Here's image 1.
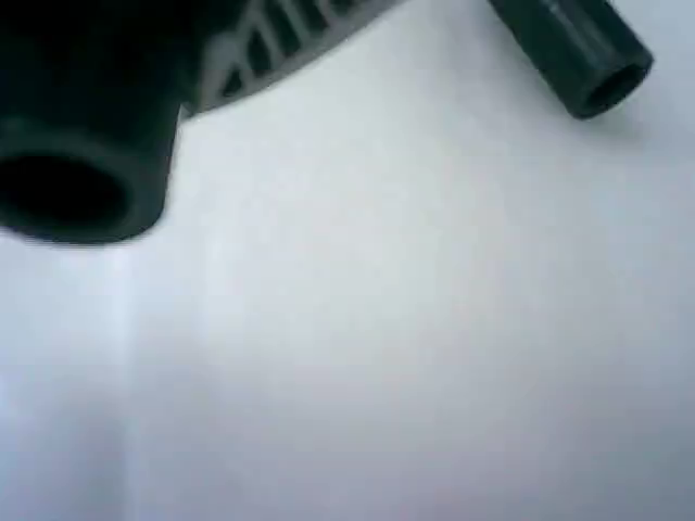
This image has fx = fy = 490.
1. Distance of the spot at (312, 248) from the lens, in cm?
Approximately 7.3 centimeters.
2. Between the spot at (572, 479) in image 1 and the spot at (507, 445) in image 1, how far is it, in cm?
Approximately 1.1 centimeters.
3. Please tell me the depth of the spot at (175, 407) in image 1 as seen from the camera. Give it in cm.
Approximately 6.0 centimeters.
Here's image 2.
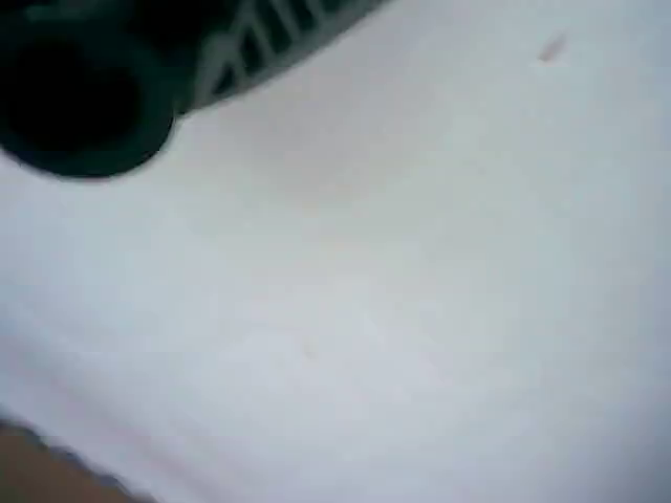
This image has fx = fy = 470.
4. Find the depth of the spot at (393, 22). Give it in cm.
Approximately 11.7 centimeters.
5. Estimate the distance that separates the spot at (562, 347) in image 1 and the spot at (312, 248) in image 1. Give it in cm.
Approximately 4.3 centimeters.
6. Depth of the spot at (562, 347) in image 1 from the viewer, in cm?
Approximately 7.8 centimeters.
